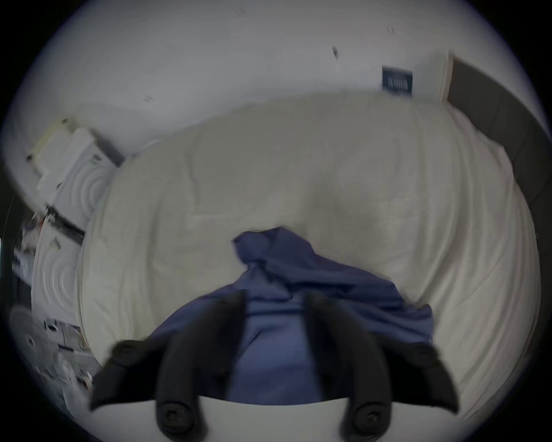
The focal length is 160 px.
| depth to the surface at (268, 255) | 201 mm |
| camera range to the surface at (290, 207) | 240 mm |
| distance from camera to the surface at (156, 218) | 318 mm |
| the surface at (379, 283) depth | 156 mm |
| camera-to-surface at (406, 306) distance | 136 mm |
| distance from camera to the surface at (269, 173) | 283 mm |
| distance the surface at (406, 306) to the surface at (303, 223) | 177 mm |
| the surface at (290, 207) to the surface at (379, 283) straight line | 158 mm |
